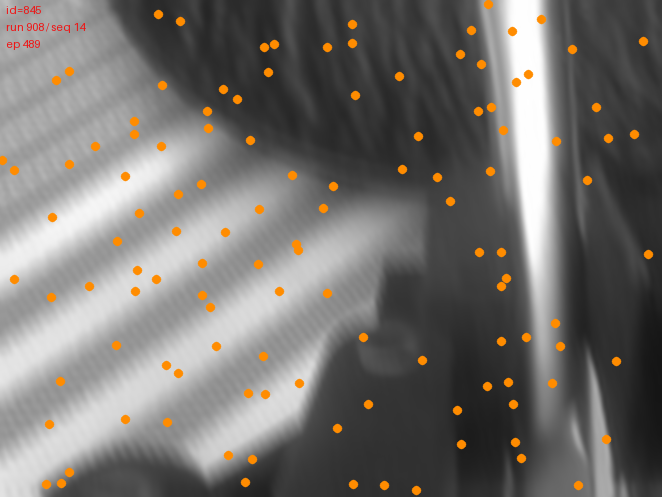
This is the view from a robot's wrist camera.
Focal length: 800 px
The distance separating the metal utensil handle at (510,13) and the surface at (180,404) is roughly 12.6 cm.
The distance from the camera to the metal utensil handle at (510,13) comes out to 9.5 cm.
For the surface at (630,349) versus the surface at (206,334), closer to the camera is the surface at (630,349).
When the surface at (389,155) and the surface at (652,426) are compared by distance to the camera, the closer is the surface at (652,426).
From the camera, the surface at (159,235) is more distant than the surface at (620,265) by 12.6 cm.
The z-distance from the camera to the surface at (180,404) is 18.9 cm.
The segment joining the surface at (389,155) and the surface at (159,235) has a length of 6.1 cm.
